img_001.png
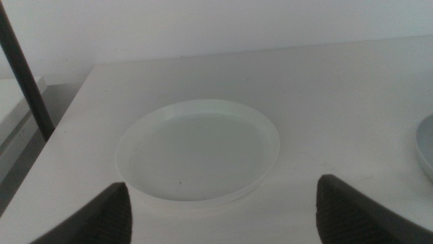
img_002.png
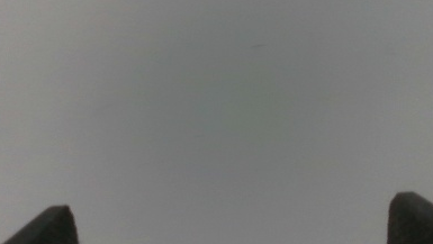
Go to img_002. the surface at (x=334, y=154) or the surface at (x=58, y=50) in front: the surface at (x=334, y=154)
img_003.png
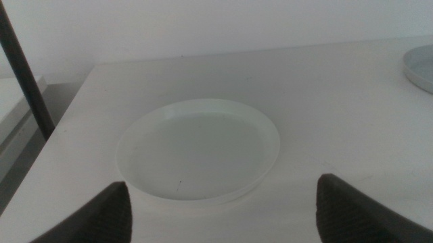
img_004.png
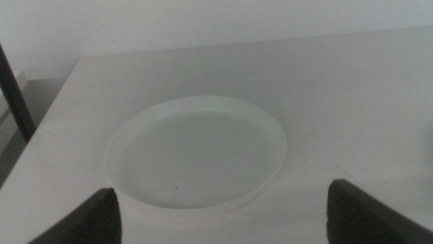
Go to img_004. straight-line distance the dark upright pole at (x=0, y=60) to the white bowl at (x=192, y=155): 9.4 inches
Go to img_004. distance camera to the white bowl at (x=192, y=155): 14.3 inches
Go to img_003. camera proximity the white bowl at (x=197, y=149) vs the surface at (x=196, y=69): the white bowl at (x=197, y=149)
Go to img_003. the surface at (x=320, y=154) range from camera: 13.7 inches
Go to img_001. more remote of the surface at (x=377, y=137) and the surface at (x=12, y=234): the surface at (x=377, y=137)
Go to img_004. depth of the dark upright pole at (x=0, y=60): 15.1 inches
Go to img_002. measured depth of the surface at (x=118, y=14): 19.4 inches
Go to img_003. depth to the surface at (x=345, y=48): 24.0 inches
